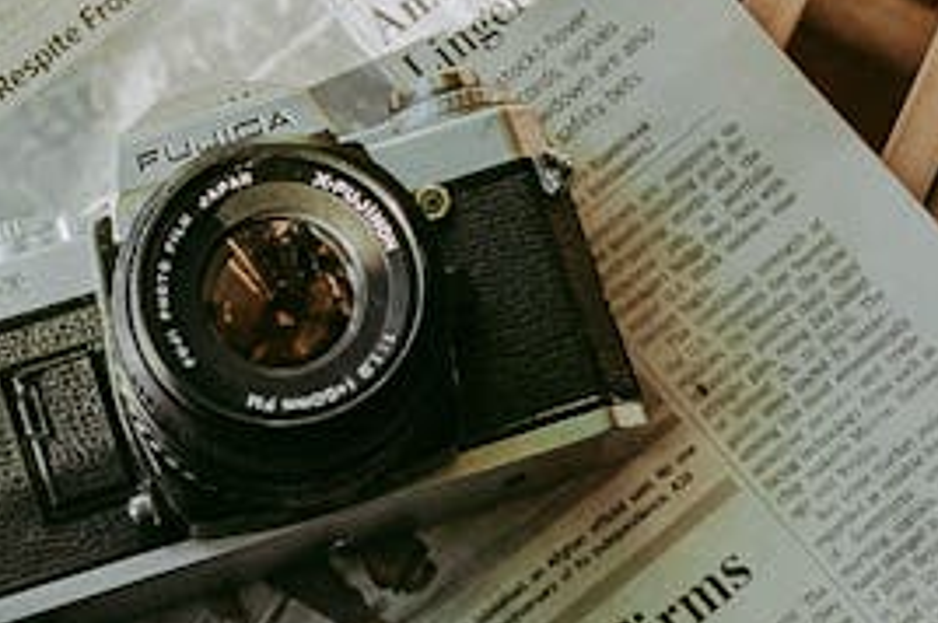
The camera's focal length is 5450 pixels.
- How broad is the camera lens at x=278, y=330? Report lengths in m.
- around 0.061 metres
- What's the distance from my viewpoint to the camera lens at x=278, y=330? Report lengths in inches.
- around 39.9 inches
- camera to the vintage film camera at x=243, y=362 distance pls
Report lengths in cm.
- around 100.0 centimetres
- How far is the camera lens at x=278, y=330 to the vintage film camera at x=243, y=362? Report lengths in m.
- around 0.016 metres
